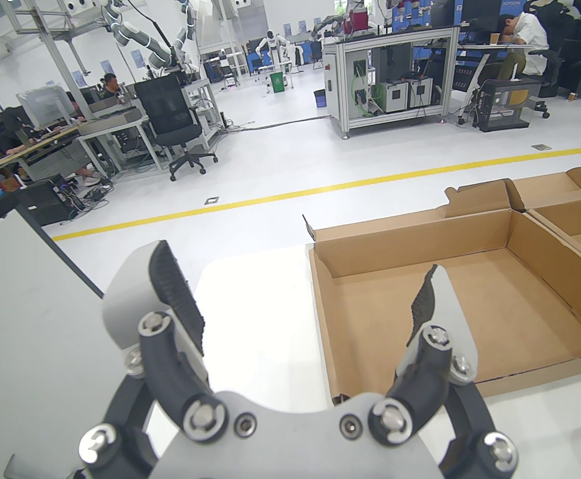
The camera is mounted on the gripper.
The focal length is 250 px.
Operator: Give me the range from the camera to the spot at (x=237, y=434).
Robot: 5.3 cm.
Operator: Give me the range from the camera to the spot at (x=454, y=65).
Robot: 254.3 cm.
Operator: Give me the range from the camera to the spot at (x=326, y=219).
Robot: 178.4 cm.
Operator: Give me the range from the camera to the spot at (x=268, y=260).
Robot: 47.5 cm.
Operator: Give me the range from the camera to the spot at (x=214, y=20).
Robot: 527.7 cm.
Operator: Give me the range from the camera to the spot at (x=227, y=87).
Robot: 602.8 cm.
